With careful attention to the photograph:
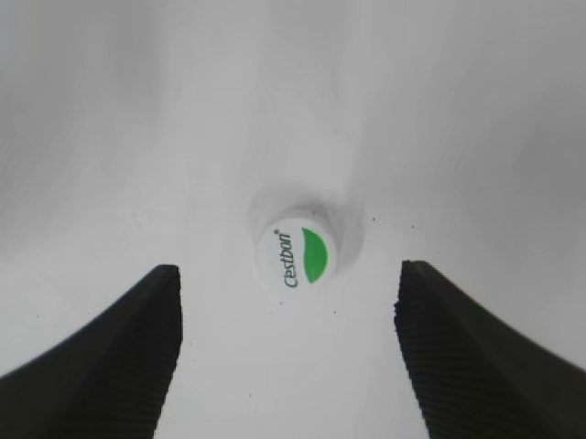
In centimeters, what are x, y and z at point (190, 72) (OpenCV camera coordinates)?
(-3.6, -4.5, 15.7)

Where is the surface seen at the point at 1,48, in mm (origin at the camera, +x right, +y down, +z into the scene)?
(-105, -55, 162)

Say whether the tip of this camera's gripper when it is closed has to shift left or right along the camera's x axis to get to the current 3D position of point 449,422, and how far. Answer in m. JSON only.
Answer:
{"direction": "right", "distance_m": 0.031}

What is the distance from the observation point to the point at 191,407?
0.190 metres

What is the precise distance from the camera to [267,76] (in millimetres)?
154

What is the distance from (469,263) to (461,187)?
1.13 inches

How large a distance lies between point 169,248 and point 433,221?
0.099 meters

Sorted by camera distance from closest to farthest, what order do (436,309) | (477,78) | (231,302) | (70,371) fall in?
(70,371) < (436,309) < (477,78) < (231,302)

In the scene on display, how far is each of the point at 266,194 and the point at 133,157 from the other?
0.168 feet

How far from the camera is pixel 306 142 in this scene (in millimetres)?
158

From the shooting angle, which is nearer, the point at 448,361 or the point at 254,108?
the point at 448,361

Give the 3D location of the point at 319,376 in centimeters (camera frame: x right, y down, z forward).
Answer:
(0.9, 6.9, 18.0)

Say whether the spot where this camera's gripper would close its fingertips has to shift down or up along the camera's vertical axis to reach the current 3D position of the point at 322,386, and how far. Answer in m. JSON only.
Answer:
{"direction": "down", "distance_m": 0.048}

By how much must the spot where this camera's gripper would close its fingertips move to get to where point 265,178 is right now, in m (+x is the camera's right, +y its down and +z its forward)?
(-0.009, -0.034, 0.042)

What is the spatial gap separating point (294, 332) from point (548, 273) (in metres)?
0.095

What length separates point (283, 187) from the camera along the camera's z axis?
0.163m

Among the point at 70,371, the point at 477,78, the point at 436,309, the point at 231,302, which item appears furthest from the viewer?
the point at 231,302

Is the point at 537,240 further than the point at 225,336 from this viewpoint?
No

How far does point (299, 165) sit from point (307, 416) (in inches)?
4.08

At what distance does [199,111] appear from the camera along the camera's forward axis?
16.0 cm

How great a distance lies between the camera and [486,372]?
0.072 meters

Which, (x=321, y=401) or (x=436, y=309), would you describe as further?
(x=321, y=401)

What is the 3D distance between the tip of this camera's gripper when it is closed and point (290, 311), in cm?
5.6

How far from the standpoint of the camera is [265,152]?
0.527 feet

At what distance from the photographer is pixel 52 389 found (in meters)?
0.067

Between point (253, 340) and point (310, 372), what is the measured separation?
26 millimetres

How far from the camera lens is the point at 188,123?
0.161 metres
